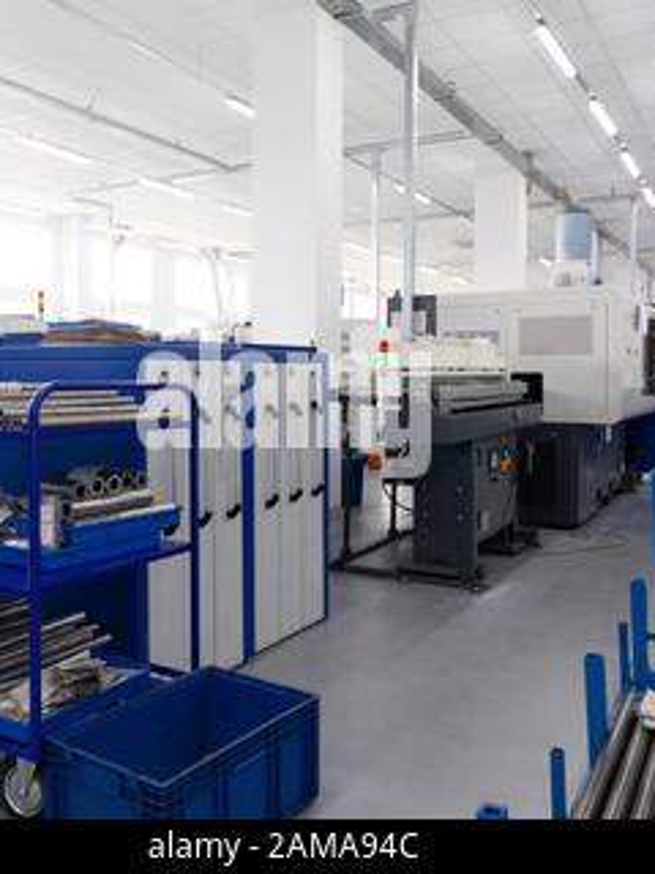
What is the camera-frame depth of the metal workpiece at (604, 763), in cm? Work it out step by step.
Edge pixels: (638, 694), (582, 819)
Physical size parallel to the image plane: about 28.8 cm
Size in pixels = sqrt((638 - 582)^2 + (819 - 694)^2) = 137 px
Focal length: about 820 px
Distance = focal length * physical size / size in pixels = 820 * 28.8 / 137 = 172.4 cm
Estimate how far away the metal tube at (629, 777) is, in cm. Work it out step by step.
Edge pixels: (641, 724), (609, 819)
Physical size parallel to the image plane: about 20.9 cm
Size in pixels = sqrt((641 - 609)^2 + (819 - 724)^2) = 100 px
Distance = focal length * physical size / size in pixels = 820 * 20.9 / 100 = 171.4 cm
